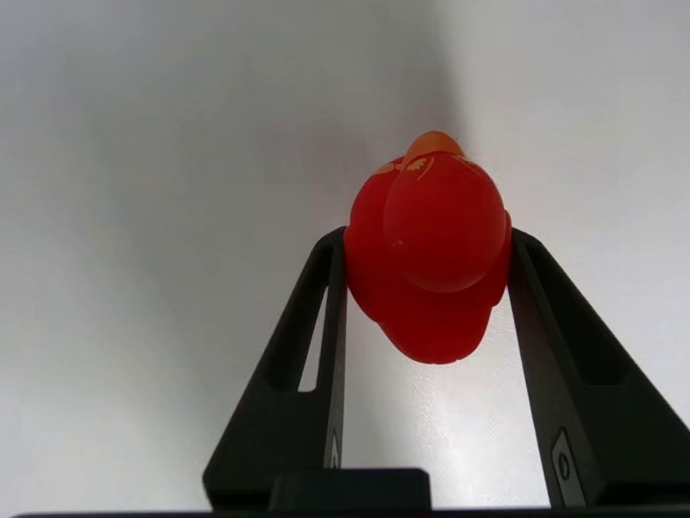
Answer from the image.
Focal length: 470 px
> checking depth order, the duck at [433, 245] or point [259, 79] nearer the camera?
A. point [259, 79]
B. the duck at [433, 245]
B
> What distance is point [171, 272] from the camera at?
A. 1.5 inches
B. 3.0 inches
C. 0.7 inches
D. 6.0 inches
D
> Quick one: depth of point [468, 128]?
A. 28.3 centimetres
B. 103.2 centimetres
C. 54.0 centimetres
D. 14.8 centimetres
D
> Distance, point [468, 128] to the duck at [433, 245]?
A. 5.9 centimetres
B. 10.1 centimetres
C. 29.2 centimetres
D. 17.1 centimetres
A
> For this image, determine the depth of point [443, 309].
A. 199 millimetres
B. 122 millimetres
B
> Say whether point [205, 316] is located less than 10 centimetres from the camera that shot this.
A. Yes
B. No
B
